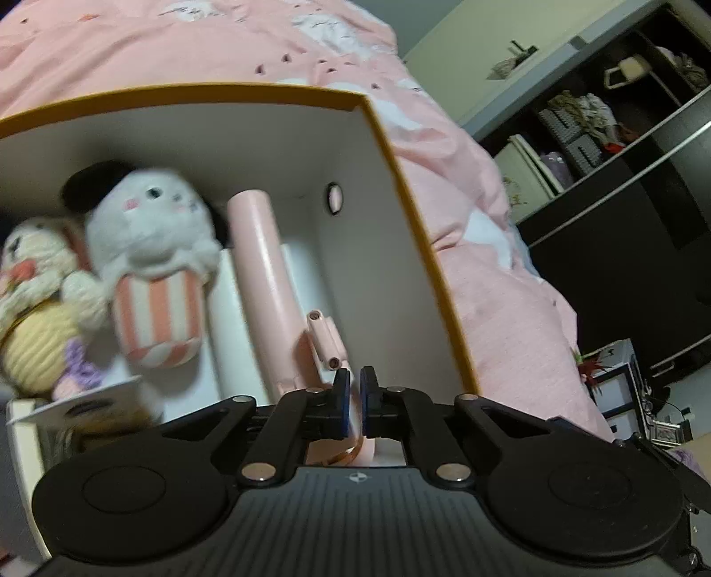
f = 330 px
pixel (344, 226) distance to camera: 21.5 cm
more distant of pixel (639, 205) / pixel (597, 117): pixel (597, 117)
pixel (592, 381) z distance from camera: 86.0 cm
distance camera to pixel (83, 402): 8.1 cm
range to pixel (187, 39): 22.8 cm
